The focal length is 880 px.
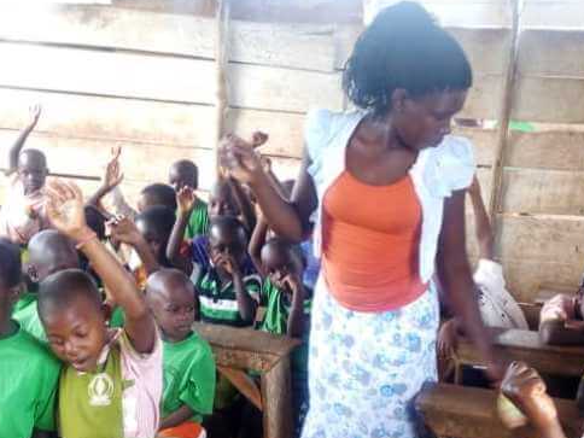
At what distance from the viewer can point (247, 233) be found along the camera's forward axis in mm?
4047

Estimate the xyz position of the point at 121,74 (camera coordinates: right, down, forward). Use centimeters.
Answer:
(-127, -107, 664)

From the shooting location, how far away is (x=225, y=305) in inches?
155

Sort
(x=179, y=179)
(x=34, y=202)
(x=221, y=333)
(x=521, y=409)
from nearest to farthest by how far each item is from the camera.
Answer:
(x=521, y=409) < (x=34, y=202) < (x=221, y=333) < (x=179, y=179)

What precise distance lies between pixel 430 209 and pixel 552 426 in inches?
42.8

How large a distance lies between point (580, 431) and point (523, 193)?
12.0 feet

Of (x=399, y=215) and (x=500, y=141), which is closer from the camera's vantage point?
(x=399, y=215)

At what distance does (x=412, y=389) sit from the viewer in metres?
2.63

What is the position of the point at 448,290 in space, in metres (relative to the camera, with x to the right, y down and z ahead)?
(0.47, 0.22, 2.64)

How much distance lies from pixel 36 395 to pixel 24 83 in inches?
197

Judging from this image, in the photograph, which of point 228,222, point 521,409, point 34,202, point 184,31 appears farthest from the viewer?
point 184,31

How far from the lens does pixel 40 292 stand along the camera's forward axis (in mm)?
2190

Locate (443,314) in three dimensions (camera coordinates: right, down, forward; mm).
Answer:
(589, 374, 3416)

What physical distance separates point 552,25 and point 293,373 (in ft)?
32.6

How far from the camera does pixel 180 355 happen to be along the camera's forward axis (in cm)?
280

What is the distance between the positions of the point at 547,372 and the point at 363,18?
380 centimetres

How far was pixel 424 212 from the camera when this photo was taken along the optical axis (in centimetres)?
240

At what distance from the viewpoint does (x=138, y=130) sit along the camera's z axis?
6.62 m

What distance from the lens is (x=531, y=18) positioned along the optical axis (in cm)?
1216

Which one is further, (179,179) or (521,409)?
(179,179)

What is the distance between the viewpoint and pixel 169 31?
6.44 m

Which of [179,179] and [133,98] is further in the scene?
[133,98]

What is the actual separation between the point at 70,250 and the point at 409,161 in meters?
1.26
